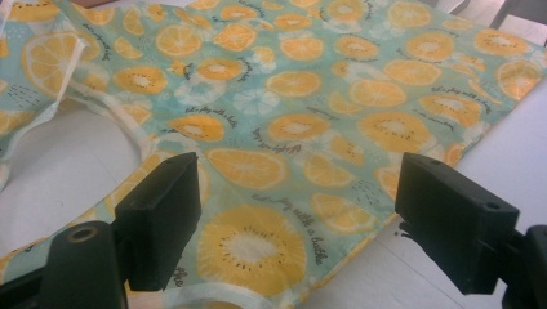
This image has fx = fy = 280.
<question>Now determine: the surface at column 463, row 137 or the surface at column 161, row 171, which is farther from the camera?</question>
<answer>the surface at column 463, row 137</answer>
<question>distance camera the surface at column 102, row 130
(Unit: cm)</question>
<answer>approx. 22.3 centimetres</answer>
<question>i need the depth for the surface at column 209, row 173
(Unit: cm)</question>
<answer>approx. 16.4 centimetres</answer>
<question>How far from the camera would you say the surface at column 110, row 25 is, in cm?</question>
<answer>approx. 28.3 centimetres</answer>
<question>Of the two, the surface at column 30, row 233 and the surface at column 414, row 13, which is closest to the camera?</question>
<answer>the surface at column 30, row 233</answer>
